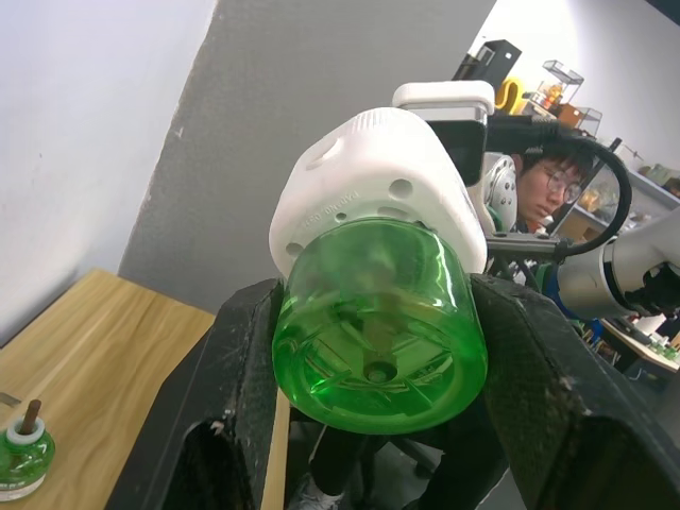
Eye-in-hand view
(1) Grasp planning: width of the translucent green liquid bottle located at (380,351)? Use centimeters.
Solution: 3.9
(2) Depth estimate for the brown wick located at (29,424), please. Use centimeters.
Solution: 28.8
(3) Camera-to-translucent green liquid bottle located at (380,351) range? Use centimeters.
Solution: 8.5
